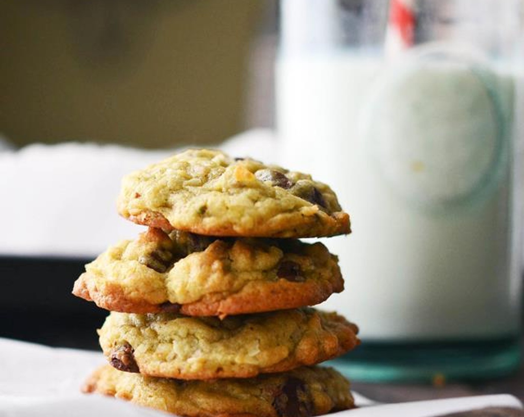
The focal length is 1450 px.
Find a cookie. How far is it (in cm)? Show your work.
Position in the image: (209, 274)
Endpoints: (75, 283), (339, 272)
Apparent span = √((339 − 75)² + (283 − 272)²) = 264 px
Physical span ≈ 6.9 cm
Distance = focal length × physical span / apparent span = 1450 × 6.9 / 264 = 37.9 cm
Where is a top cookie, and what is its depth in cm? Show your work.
Position in the image: (229, 198)
Endpoints: (122, 187), (347, 215)
Apparent span = √((347 − 122)² + (215 − 187)²) = 227 px
Physical span ≈ 6.0 cm
Distance = focal length × physical span / apparent span = 1450 × 6.0 / 227 = 38.3 cm
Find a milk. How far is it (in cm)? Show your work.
Position in the image: (410, 189)
Endpoints: (351, 55), (469, 336)
Apparent span = √((469 − 351)² + (336 − 55)²) = 305 px
Physical span ≈ 10.9 cm
Distance = focal length × physical span / apparent span = 1450 × 10.9 / 305 = 51.8 cm
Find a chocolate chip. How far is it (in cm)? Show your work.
Position in the image: (274, 178)
Endpoints: (256, 171), (292, 184)
Apparent span = √((292 − 256)² + (184 − 171)²) = 38 px
Physical span ≈ 1.0 cm
Distance = focal length × physical span / apparent span = 1450 × 1.0 / 38 = 38.2 cm
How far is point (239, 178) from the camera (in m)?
0.380
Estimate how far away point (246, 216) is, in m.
0.369
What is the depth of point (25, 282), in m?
0.550
